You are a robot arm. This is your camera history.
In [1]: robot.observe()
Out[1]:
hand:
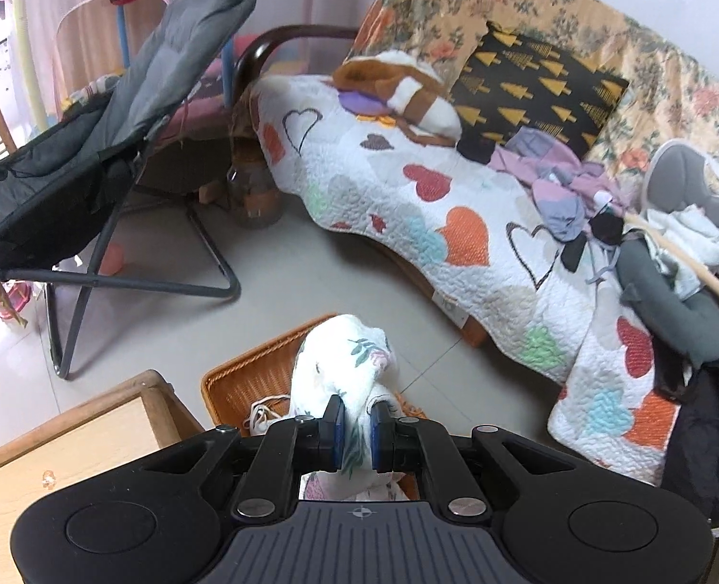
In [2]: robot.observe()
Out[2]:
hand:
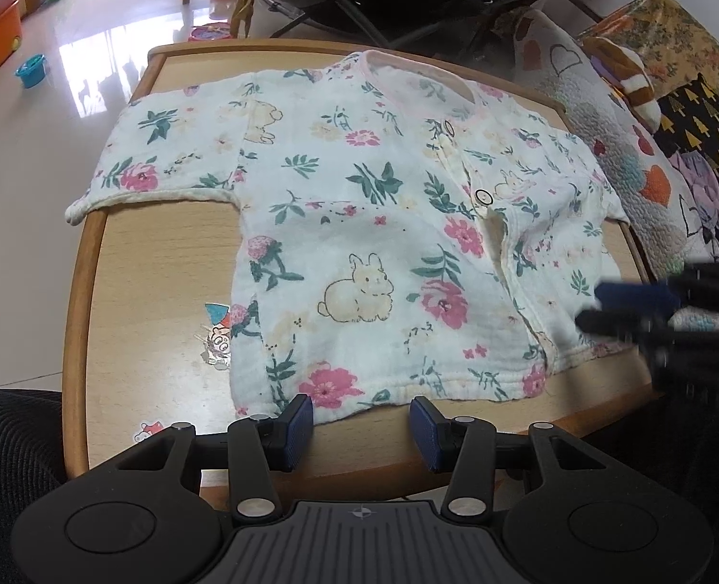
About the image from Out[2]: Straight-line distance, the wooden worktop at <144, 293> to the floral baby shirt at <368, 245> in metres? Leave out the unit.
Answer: 0.126
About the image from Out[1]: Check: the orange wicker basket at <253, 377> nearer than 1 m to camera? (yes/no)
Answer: Yes
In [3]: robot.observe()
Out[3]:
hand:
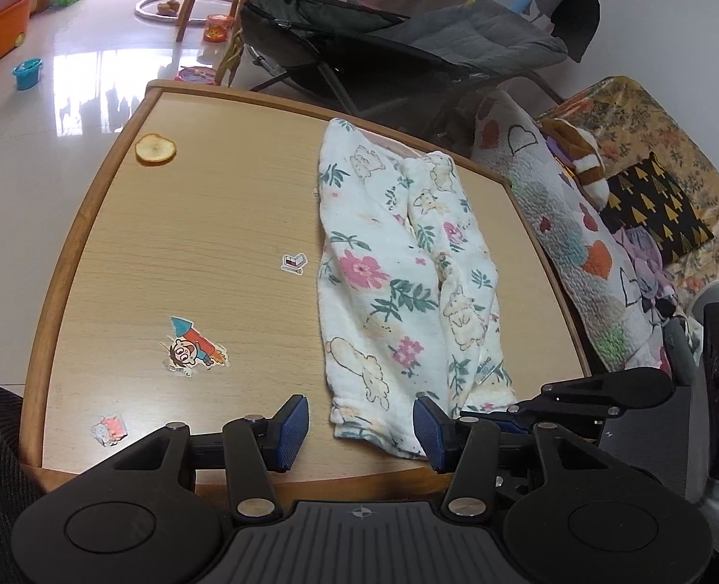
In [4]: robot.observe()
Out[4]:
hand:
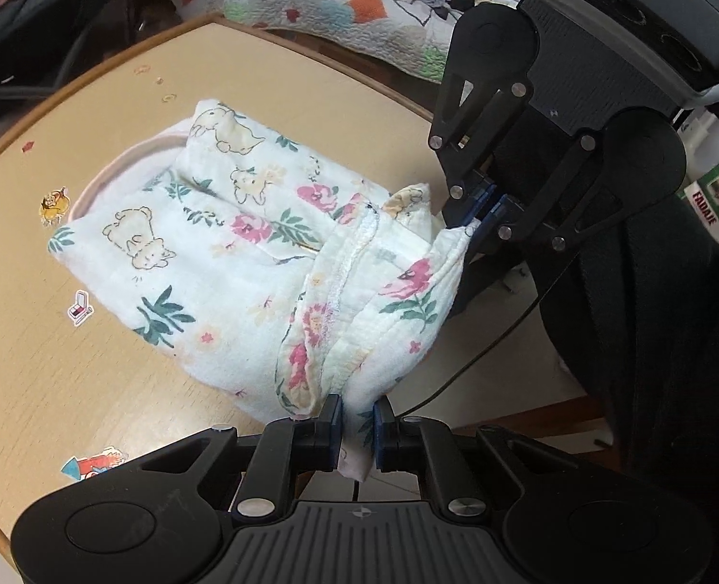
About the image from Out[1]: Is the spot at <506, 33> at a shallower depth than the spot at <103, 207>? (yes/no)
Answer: No
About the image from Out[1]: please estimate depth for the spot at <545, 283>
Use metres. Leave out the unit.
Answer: 0.516
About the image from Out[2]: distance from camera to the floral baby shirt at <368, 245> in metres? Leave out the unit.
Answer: 0.195
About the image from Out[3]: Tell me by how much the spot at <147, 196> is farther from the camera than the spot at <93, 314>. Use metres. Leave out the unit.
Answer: 0.057
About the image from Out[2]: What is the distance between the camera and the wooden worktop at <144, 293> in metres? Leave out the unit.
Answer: 0.168
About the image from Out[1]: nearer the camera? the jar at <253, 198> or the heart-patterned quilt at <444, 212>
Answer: heart-patterned quilt
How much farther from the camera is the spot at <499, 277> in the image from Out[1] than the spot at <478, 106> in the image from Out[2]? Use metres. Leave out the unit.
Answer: 0.254
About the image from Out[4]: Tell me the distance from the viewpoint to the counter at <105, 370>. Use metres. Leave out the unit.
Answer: 0.150
